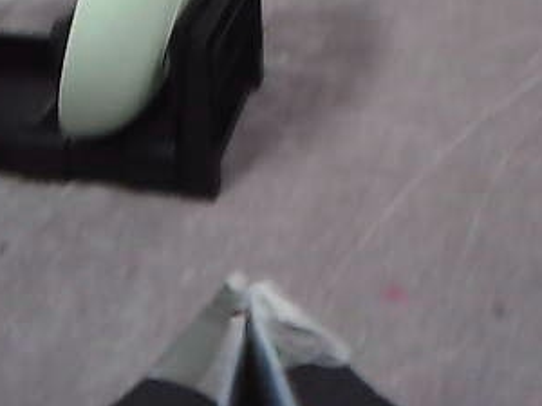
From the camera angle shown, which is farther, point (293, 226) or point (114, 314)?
point (293, 226)

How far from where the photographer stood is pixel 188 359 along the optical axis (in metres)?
0.102

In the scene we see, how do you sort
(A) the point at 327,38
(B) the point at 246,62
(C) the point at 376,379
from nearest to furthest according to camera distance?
(C) the point at 376,379, (B) the point at 246,62, (A) the point at 327,38

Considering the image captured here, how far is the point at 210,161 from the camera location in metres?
0.353

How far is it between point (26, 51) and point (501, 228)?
11.01 inches

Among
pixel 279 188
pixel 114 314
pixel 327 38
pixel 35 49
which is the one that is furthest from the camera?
pixel 327 38

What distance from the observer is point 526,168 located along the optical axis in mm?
378

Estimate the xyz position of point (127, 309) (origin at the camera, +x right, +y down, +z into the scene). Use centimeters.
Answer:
(-5.4, 4.0, 30.9)

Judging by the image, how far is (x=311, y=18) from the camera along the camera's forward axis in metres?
0.519

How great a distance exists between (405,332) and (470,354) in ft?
0.076

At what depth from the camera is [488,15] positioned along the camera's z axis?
1.690ft

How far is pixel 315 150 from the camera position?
395 mm

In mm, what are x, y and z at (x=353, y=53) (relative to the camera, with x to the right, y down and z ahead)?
(49, -89, 477)

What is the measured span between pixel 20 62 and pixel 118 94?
0.169 m

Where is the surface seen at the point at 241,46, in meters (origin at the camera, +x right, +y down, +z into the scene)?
(-0.015, -0.079, 0.403)

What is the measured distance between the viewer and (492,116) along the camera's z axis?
0.416 metres

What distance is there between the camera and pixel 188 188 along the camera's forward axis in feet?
1.188

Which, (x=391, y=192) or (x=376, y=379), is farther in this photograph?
(x=391, y=192)

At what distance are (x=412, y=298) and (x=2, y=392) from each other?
0.493 ft

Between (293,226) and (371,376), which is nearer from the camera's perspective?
(371,376)

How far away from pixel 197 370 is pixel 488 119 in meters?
0.343

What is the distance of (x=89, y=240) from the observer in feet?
1.121

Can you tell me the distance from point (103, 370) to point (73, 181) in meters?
0.119
